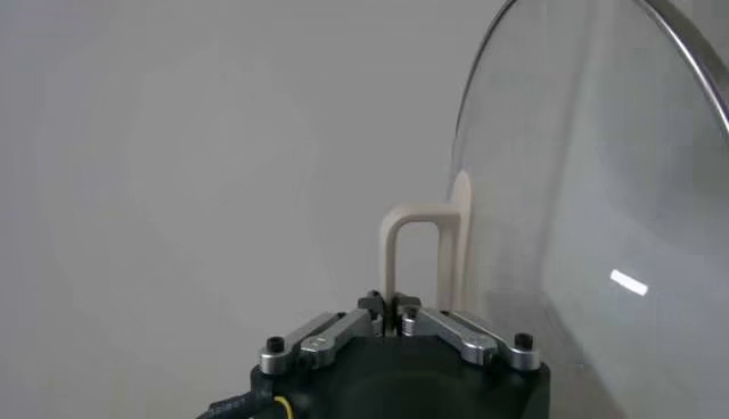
Prompt: For the surface at [124, 220] and the surface at [204, 66], whose distance to the camera is larger? Answer in JSON.
Response: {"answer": "surface at [124, 220]"}

Prompt: How far off is the surface at [183, 290] from whoever took this picture? Answer in inches. Answer in JSON.
Response: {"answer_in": 24.6}

Prompt: I want to know how far the surface at [108, 331] is from the camera. Answer in inches. Answer in JSON.
Response: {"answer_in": 26.0}

Prompt: From this vantage point, how far off is the surface at [204, 363]? Answer in inches. Answer in JSON.
Response: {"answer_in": 26.2}

Prompt: If I'm looking through this camera, how far away is the surface at [120, 35]? Answer in inches. Answer in JSON.
Response: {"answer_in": 20.2}

Prompt: distance from camera to the surface at [306, 63]? Answer in inches. Answer in JSON.
Response: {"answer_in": 20.0}

Prompt: Measure how far the surface at [124, 220] and the surface at [108, 331] are from each other. Answer in inches. Answer in JSON.
Response: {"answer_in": 8.7}

